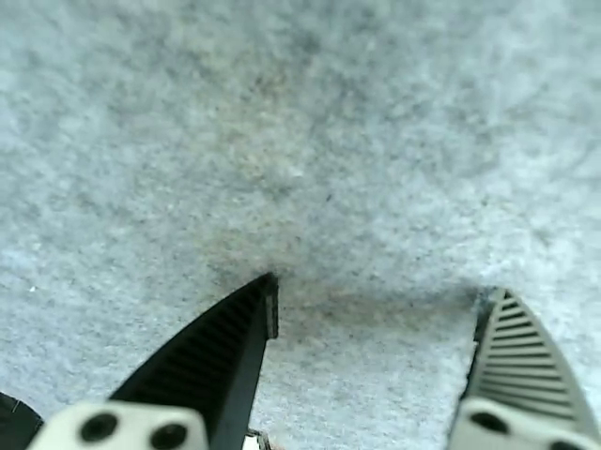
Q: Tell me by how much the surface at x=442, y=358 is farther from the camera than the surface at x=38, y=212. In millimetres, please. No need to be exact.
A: 25 mm
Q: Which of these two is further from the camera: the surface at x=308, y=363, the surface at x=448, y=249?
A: the surface at x=308, y=363
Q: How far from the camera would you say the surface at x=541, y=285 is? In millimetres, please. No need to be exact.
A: 104 mm
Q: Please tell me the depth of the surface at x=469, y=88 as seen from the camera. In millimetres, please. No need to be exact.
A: 69 mm
